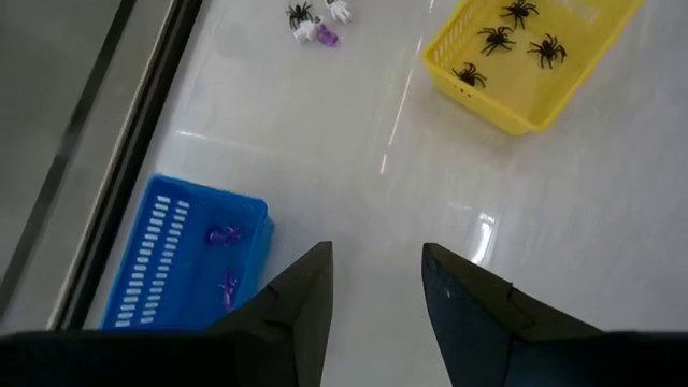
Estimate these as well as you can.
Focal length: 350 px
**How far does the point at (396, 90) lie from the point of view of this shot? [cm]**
~33.7 cm

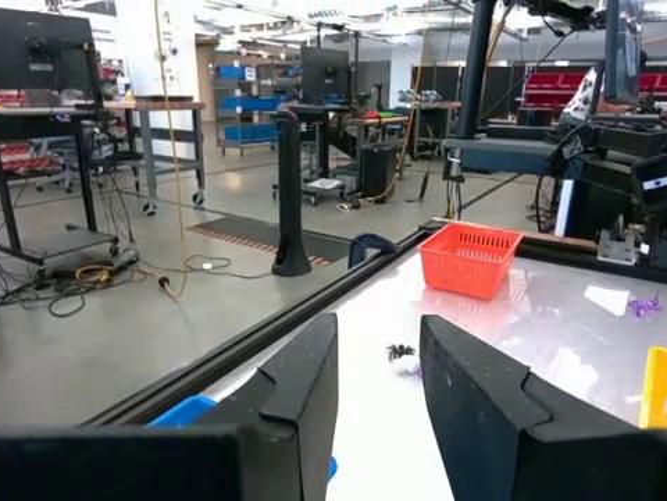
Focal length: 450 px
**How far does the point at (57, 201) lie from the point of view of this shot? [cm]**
~416.7 cm

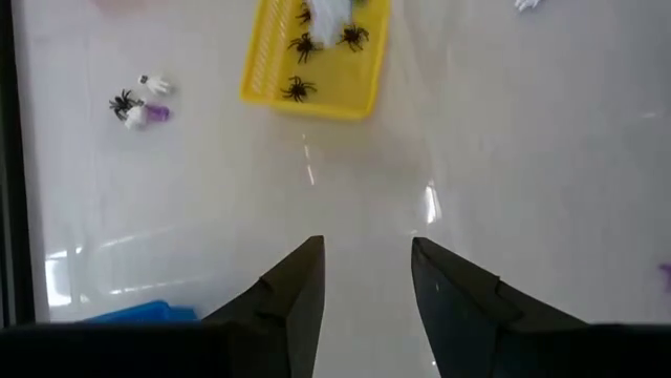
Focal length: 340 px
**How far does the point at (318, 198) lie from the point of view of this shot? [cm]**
~31.6 cm

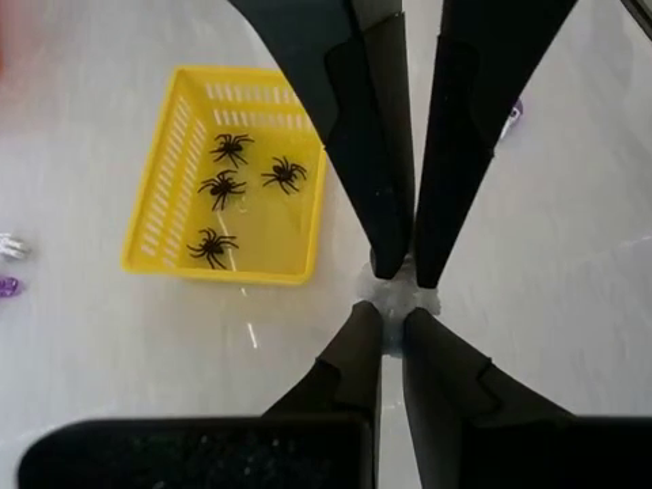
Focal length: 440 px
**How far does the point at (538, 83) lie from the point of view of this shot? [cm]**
~36.1 cm

